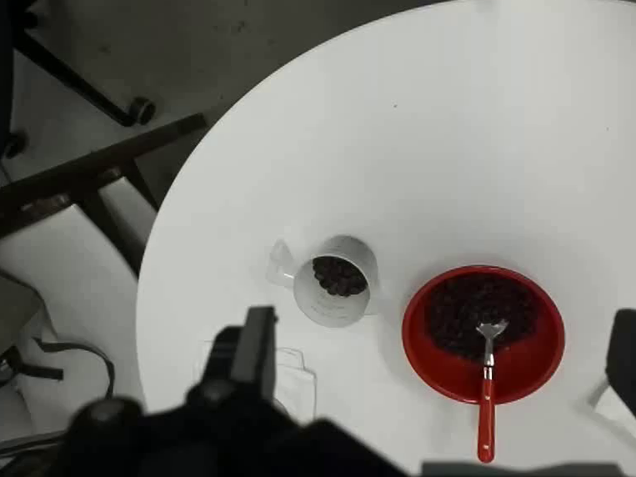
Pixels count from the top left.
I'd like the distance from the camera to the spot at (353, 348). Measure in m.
0.740

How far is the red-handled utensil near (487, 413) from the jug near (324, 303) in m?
0.218

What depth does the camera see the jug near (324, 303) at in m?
0.720

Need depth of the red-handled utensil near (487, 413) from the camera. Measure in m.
0.644

